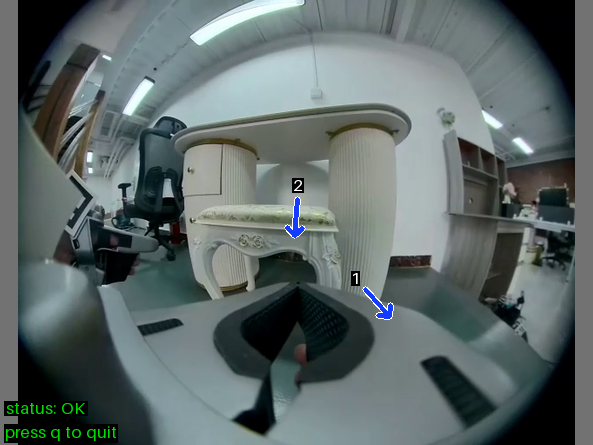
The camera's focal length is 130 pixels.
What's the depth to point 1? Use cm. 5.4
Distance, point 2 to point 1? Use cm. 20.6
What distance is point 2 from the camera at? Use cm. 25.1
